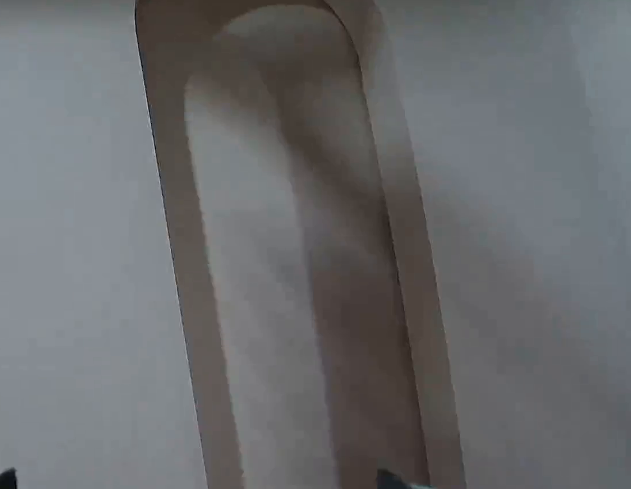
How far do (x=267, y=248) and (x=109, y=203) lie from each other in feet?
1.793

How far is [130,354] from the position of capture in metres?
1.311

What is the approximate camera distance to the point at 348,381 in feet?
5.862

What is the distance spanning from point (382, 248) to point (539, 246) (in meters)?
0.530

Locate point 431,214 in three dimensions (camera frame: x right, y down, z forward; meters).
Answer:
(0.356, -0.094, 1.804)

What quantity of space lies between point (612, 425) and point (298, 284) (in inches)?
49.65

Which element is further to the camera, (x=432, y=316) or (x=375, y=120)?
(x=375, y=120)

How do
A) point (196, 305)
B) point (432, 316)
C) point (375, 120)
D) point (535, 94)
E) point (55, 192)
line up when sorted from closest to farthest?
point (55, 192) → point (196, 305) → point (432, 316) → point (375, 120) → point (535, 94)

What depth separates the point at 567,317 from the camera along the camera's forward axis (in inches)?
78.79

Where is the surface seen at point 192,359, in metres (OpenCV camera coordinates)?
(-0.339, 0.324, 1.570)

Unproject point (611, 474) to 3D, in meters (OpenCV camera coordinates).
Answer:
(1.082, 0.795, 1.990)

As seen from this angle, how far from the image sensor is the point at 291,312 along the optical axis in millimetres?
1742

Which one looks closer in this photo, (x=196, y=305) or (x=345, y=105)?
(x=196, y=305)

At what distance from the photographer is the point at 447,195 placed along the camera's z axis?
1845 mm

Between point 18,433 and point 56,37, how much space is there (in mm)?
1007

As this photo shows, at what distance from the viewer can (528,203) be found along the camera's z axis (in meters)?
2.007

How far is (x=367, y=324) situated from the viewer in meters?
1.854

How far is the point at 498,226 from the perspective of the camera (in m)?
1.924

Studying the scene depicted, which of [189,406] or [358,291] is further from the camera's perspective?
[358,291]

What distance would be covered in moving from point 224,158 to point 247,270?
350 millimetres

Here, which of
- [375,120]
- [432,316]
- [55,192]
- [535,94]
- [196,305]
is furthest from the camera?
[535,94]

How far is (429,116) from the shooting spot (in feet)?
6.141

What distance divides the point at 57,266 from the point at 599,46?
101.76 inches
